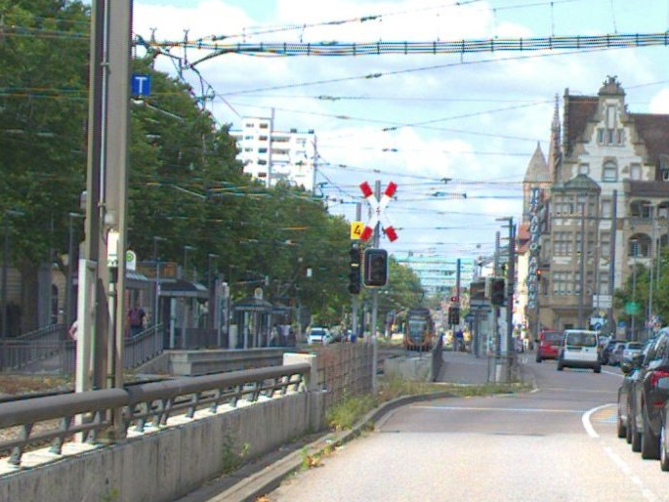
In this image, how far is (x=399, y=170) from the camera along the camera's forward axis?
6915cm

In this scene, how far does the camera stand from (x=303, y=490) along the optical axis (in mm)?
31736

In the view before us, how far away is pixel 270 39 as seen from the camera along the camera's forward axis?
2327 inches

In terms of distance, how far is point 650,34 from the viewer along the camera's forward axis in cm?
5851

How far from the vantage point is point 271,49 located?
5887 centimetres

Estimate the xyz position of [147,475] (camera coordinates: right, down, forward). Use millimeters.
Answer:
(-1321, 1579, 23789)

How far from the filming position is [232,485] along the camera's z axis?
2976cm

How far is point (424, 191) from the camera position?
68991 millimetres

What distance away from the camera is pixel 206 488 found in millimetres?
27932

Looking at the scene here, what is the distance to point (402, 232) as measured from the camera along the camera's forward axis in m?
68.9

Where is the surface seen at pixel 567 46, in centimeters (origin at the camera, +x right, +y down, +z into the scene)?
(409, -357, 5875)
